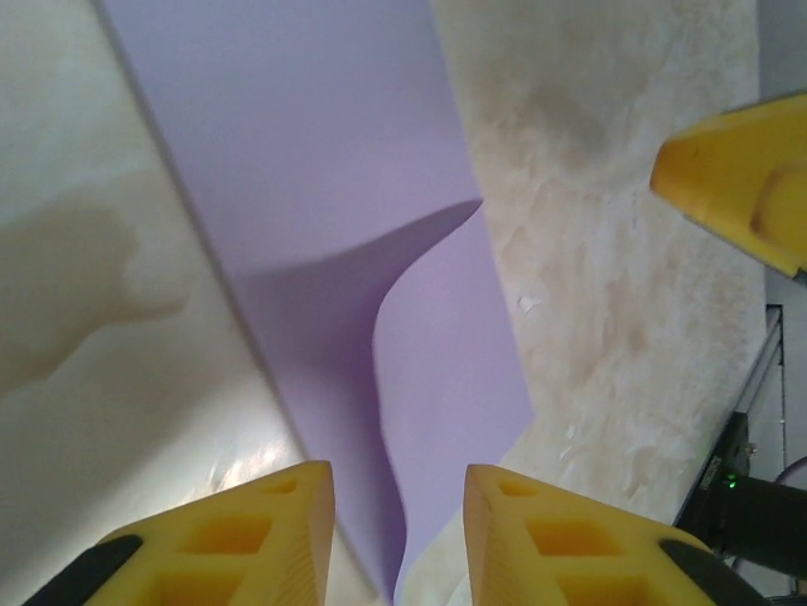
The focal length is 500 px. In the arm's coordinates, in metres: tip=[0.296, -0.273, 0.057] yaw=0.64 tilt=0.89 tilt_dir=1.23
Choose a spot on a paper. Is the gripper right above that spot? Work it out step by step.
Paper: at (304, 114)
Going straight down, the gripper lands at: (278, 443)
Offset right in the picture ~ 0.005 m
Offset up in the picture ~ 0.082 m
Picture right, in the arm's axes = (cos(yaw), sin(yaw)) = (cos(0.64), sin(0.64)) = (0.802, 0.597)
Picture up, in the arm's axes = (-sin(yaw), cos(yaw)) = (-0.597, 0.802)
Move = offset right * picture right + offset up * picture up = 0.005 * (0.802, 0.597) + 0.082 * (-0.597, 0.802) = (-0.045, 0.069) m
Target = tip + move = (0.296, -0.273) + (-0.045, 0.069) = (0.251, -0.204) m
Length of the move = sqrt((-0.045)**2 + 0.069**2) = 0.082 m
Lined up (within 0.02 m)? 0.082 >= 0.02, so no
